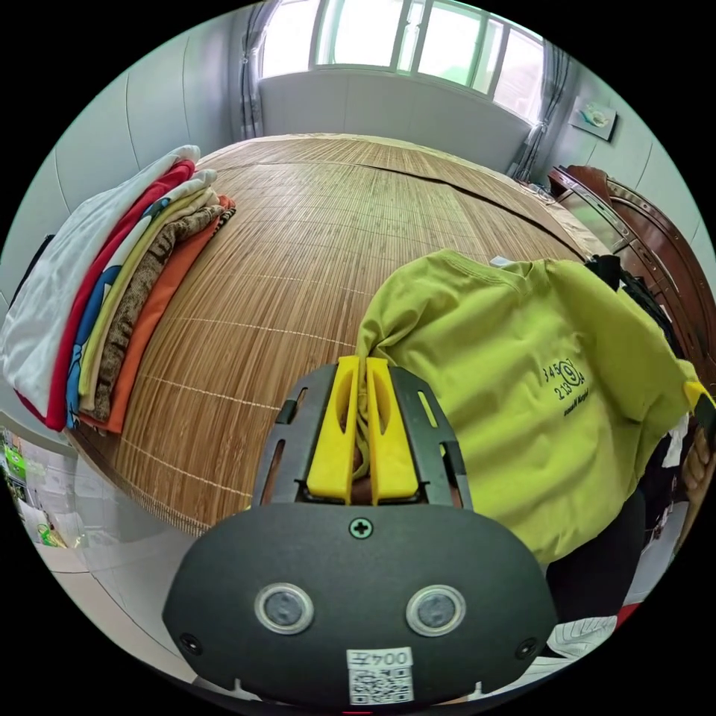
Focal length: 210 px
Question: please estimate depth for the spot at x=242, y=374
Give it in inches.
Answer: about 6.6 in

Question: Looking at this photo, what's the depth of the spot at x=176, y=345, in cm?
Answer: about 16.9 cm

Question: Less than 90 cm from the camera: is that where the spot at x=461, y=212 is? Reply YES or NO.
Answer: YES

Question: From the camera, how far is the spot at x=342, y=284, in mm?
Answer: about 227 mm

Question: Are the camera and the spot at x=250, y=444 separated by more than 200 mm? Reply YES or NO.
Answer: NO

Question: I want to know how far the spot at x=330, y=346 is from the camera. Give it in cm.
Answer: about 19.0 cm

